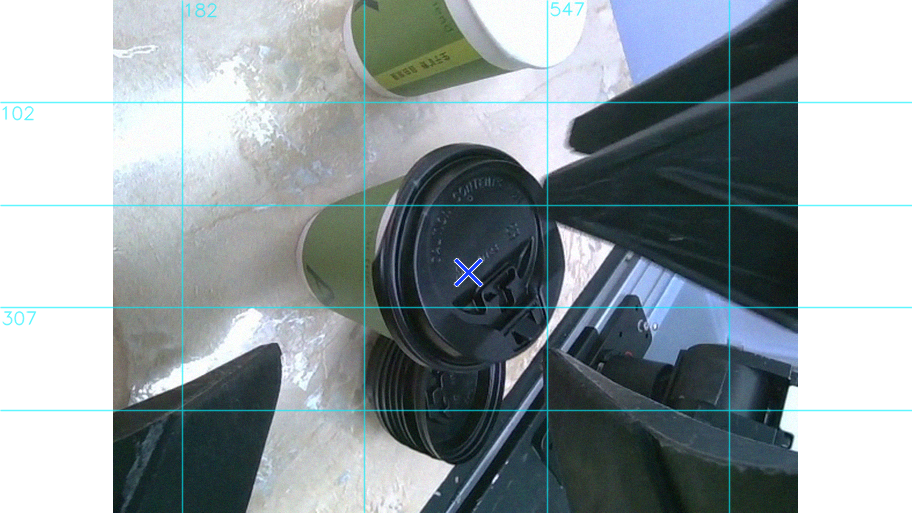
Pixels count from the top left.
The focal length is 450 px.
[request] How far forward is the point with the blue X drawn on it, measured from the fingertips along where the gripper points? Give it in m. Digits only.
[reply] 0.034
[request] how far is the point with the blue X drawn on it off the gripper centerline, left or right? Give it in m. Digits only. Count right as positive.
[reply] 0.021
